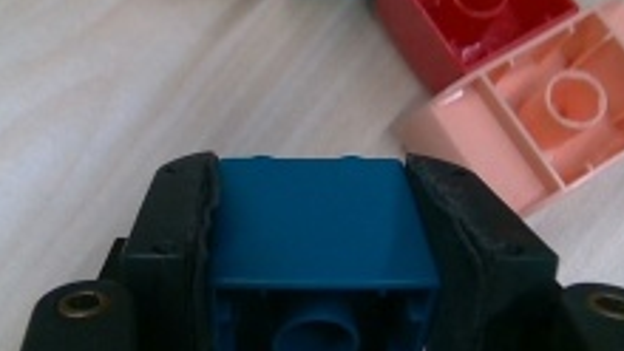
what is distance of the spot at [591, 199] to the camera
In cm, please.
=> About 15.6 centimeters from the camera.
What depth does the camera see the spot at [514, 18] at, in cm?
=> It's roughly 15.0 centimeters from the lens.
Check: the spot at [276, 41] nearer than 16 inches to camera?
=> Yes.
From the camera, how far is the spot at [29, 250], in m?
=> 0.143 meters, roughly.
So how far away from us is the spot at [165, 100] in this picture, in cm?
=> 15.5 centimeters from the camera.
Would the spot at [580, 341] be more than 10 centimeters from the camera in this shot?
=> No.
